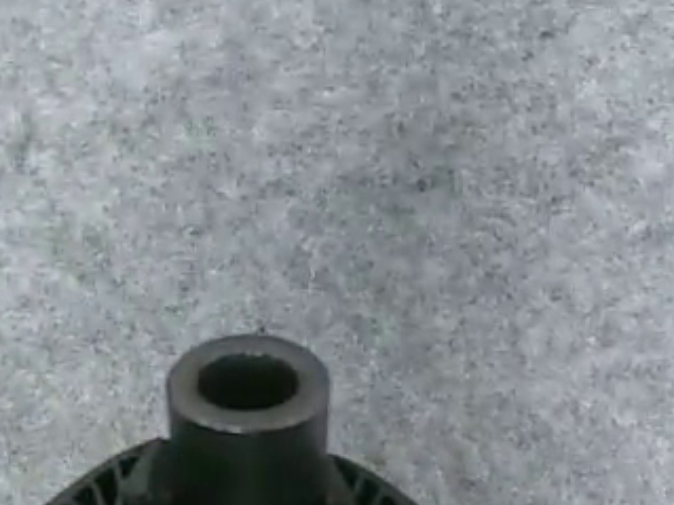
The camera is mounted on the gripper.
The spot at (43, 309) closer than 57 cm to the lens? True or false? True.
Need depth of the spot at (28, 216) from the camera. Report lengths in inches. ~10.0 in.
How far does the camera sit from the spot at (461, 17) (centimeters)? ~27.2 cm.
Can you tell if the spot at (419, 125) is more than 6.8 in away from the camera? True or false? True.
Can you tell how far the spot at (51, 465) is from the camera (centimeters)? ~23.7 cm.
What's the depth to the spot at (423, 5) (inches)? ~10.7 in.
